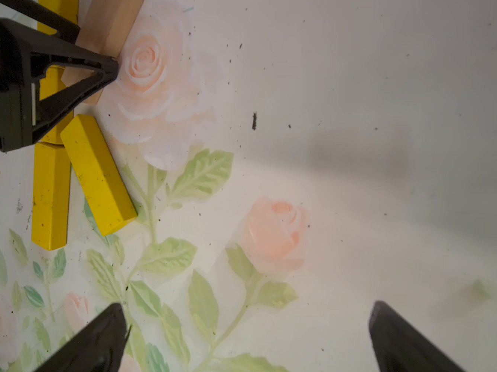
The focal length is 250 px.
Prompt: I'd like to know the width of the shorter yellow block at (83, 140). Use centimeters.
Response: 3.4 cm.

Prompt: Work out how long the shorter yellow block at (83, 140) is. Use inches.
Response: 3.7 in.

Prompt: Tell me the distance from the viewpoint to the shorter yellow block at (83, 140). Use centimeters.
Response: 20.4 cm.

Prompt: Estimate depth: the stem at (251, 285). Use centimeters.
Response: 17.2 cm.

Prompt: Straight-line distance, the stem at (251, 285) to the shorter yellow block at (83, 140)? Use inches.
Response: 6.7 in.

